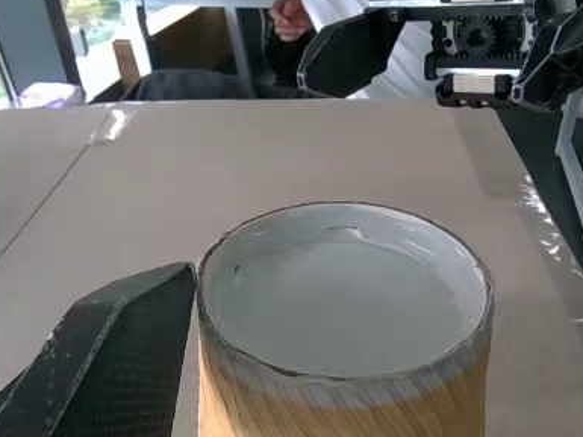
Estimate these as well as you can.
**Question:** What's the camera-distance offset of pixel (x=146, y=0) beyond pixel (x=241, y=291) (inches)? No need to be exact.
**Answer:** The additional distance from the camera to pixel (x=146, y=0), beyond pixel (x=241, y=291), is 47 inches.

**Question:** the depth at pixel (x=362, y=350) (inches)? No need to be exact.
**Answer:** The range from the camera to pixel (x=362, y=350) is 3 inches.

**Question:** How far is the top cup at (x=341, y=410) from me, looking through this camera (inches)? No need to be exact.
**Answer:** By my estimate, the top cup at (x=341, y=410) is 3 inches from the camera.

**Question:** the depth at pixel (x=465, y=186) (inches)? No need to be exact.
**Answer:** The image puts pixel (x=465, y=186) at a depth of 17 inches.

